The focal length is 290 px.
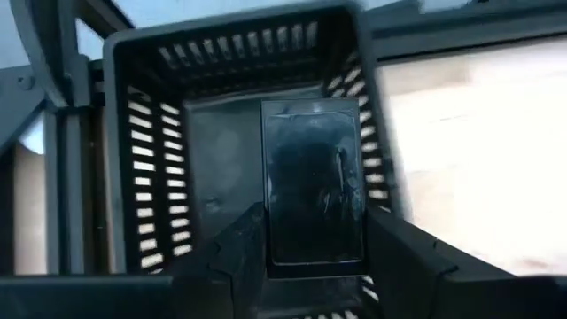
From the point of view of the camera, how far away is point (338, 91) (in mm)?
151

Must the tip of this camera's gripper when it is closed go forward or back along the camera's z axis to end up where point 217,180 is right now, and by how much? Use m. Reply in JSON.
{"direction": "forward", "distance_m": 0.055}

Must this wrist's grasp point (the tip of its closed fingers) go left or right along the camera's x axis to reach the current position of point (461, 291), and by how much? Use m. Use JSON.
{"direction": "right", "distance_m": 0.022}

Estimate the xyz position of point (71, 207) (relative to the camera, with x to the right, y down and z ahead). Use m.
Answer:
(-0.112, 0.023, 0.148)

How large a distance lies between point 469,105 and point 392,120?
0.153 ft

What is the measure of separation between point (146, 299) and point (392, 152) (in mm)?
98

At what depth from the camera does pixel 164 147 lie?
0.15m

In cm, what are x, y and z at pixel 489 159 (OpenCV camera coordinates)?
(11.6, -0.2, 16.2)

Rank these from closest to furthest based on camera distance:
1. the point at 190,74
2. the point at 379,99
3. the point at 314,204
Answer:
the point at 314,204, the point at 379,99, the point at 190,74

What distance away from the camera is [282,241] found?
0.303 feet

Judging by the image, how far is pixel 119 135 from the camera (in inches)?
4.71

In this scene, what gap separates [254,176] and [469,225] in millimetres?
122

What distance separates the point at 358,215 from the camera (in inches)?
3.70

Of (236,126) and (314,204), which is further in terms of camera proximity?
(236,126)

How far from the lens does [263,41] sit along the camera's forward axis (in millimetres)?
135

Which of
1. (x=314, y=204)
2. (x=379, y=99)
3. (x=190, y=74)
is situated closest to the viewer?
(x=314, y=204)

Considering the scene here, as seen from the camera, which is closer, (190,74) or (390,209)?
(390,209)

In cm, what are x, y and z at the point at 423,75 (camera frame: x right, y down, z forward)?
(8.2, -5.2, 16.9)

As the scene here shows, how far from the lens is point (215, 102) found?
0.17m

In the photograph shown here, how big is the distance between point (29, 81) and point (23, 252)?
96 millimetres

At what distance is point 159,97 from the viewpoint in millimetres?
151

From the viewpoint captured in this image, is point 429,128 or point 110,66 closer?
point 110,66

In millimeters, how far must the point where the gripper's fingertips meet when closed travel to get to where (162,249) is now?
75

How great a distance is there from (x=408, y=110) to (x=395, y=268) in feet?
0.38

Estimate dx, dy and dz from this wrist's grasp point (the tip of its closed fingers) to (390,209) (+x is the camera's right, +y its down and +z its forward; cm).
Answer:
(3.1, -0.1, 0.2)

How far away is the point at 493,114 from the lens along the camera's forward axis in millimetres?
165

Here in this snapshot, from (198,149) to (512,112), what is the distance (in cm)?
18.4
